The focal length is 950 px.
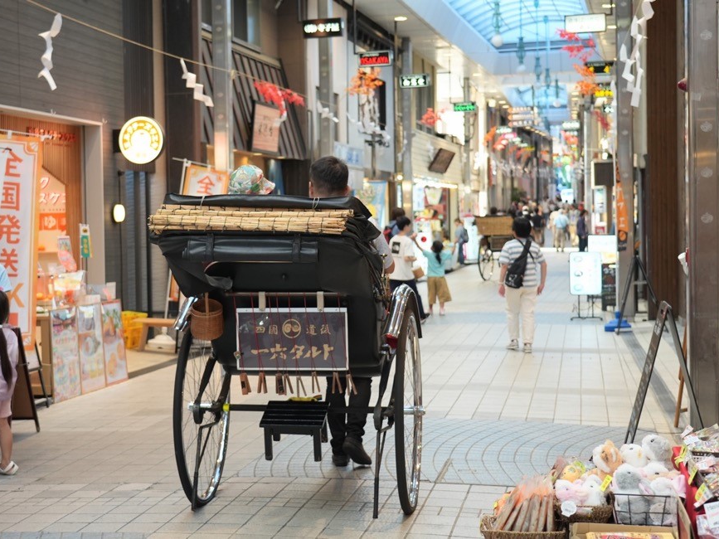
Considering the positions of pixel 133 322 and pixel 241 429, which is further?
pixel 133 322

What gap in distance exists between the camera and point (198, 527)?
5.08m

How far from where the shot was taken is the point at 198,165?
508 inches

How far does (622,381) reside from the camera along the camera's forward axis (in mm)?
9850

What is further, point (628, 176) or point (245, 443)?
point (628, 176)

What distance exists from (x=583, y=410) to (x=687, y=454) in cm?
414

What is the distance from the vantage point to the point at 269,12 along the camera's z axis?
66.3ft

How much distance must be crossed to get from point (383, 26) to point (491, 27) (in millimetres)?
8181

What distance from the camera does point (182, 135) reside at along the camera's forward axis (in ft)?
48.0

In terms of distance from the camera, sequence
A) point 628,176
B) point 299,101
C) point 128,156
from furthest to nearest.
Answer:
point 299,101 → point 628,176 → point 128,156

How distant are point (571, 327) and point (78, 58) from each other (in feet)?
26.9

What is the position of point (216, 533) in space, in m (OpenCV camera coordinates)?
(-0.75, 1.38, 4.97)

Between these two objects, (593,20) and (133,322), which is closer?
(133,322)

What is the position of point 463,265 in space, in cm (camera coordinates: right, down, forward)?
(351, -13, 3198)

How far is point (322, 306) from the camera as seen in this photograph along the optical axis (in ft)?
16.0

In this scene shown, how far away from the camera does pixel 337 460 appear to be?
634cm

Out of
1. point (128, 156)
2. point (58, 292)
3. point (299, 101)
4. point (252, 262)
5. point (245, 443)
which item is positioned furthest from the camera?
point (299, 101)

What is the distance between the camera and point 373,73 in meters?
25.7

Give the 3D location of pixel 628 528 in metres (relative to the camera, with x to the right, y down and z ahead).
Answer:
(1.05, 1.02, 3.70)

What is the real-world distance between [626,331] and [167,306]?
6.73 metres

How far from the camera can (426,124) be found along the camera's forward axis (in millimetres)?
32874

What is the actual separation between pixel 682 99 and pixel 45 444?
383 inches

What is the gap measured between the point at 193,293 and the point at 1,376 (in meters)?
2.47
